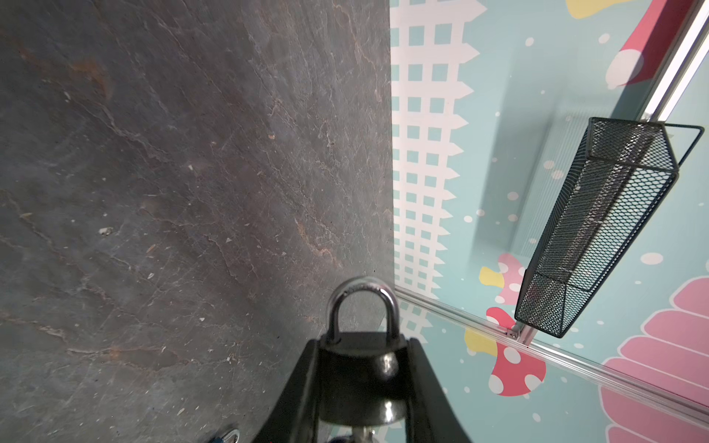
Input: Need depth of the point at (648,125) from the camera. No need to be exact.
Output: 37 centimeters.
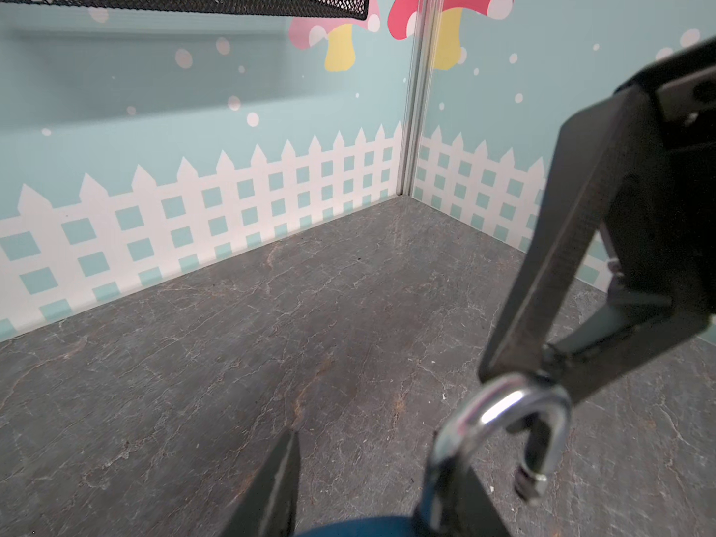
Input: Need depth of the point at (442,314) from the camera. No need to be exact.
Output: 49 centimeters.
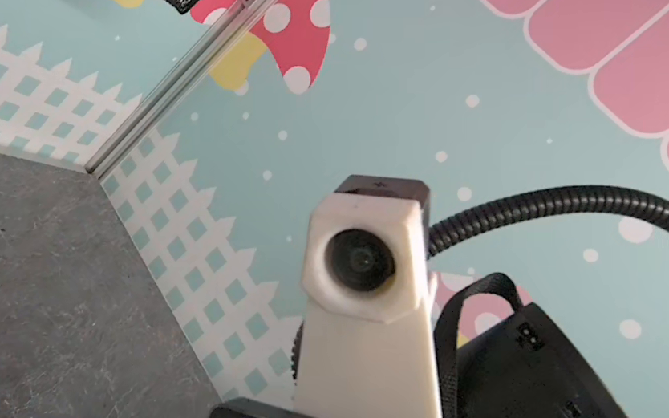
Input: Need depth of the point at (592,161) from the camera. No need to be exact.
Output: 75 centimeters.
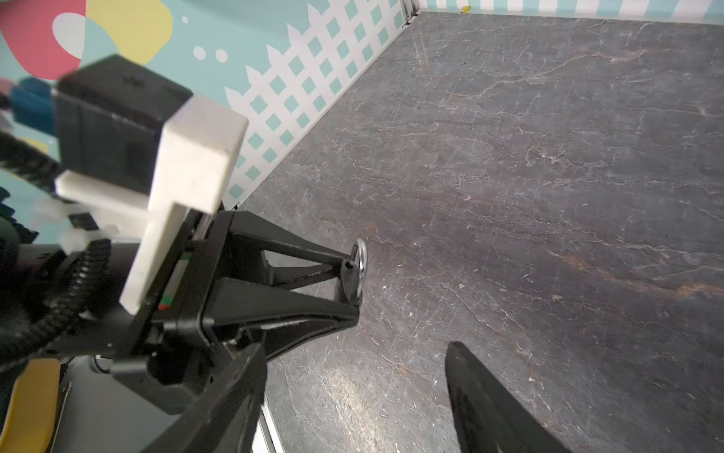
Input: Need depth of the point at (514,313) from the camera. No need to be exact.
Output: 26 centimeters.
